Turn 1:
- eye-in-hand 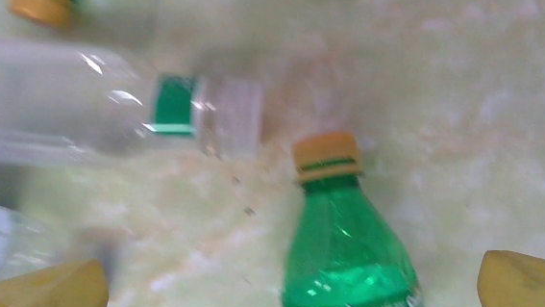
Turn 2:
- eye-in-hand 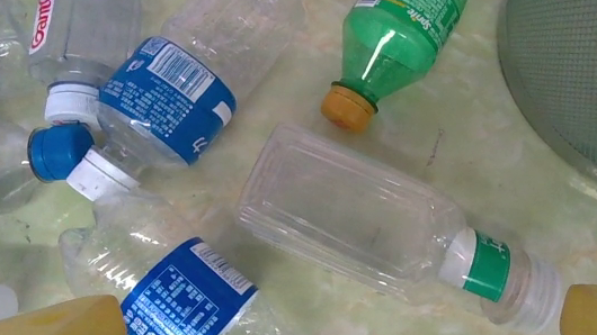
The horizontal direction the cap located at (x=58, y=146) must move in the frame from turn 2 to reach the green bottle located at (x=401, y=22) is right.
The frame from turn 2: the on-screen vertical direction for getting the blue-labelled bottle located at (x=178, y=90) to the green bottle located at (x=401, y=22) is up
